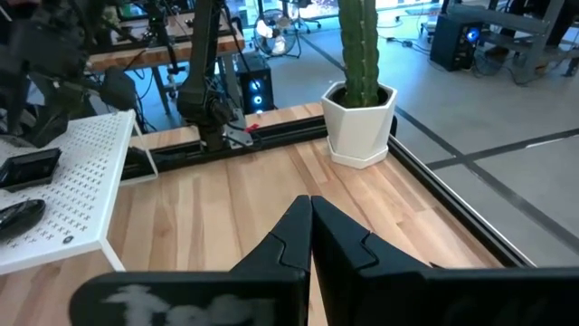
In terms of depth, which comes first from the camera: the spot at (x=19, y=54) or the spot at (x=248, y=91)?
the spot at (x=19, y=54)
Along the viewing direction, how far away is the spot at (x=16, y=311)? (Unit: centimeters) No need to be exact.
40 centimeters
I want to know how far the spot at (x=219, y=166) is from the camera. (Unit: centimeters) No need to be exact.
64 centimeters
Need depth of the spot at (x=256, y=198) from the camera. (Unit: centimeters) No need to be exact.
55 centimeters
At what distance from the camera does the spot at (x=115, y=88) appear? (Unit: centimeters) No need to be exact.
37 centimeters
I'd like the distance from the camera to the spot at (x=107, y=93). (Unit: centimeters) No need to be exact.
36 centimeters
Let me check the distance from the spot at (x=107, y=93) to the spot at (x=248, y=91). (Unit: centimeters) No need to be exact.
186 centimeters
